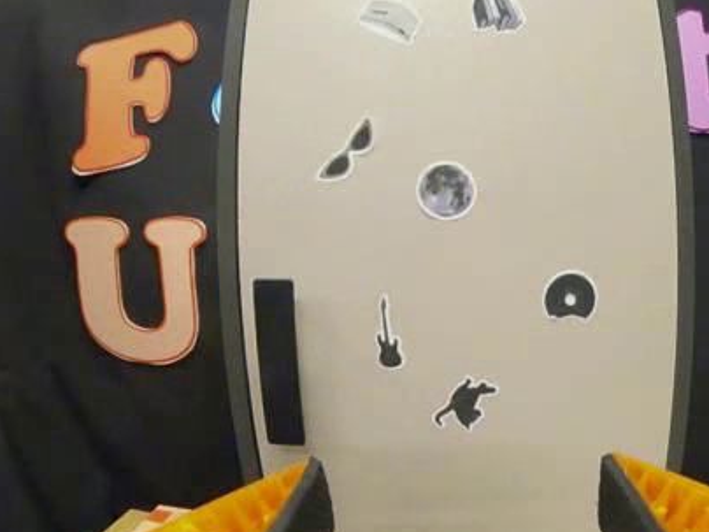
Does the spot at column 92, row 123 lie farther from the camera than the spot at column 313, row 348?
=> yes
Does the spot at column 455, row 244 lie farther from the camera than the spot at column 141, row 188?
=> no
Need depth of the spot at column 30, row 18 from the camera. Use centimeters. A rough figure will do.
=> about 101 centimeters
